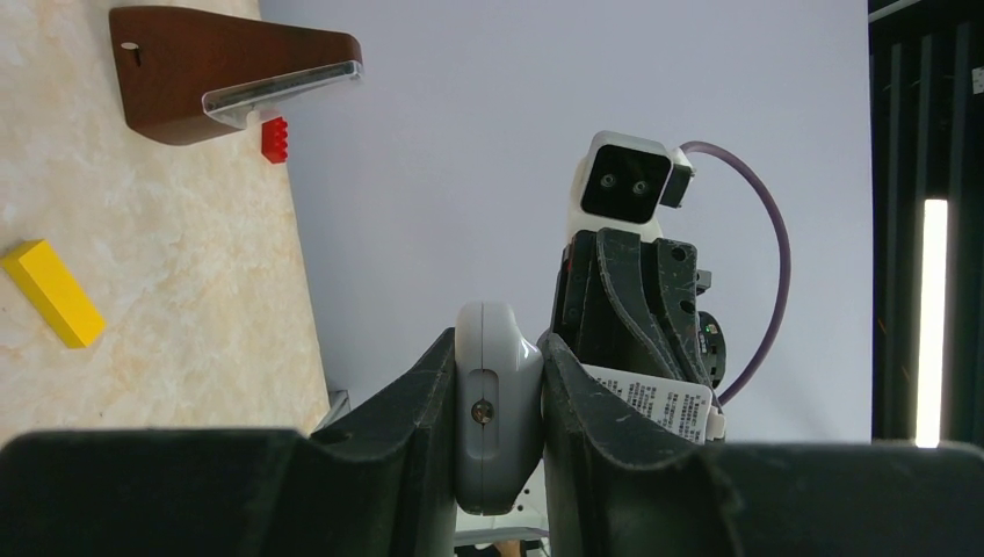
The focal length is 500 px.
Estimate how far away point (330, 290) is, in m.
0.84
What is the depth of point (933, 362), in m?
1.93
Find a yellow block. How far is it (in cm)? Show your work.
Location: (35, 267)
Edges: (19, 246), (91, 342)
Apparent span = sqrt((91 - 19)^2 + (342 - 246)^2) = 120 px
Physical span ≈ 7.6 cm
Distance from the camera = focal length * physical span / apparent span = 500 * 7.6 / 120 = 31.7 cm
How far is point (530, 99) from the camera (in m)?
0.80
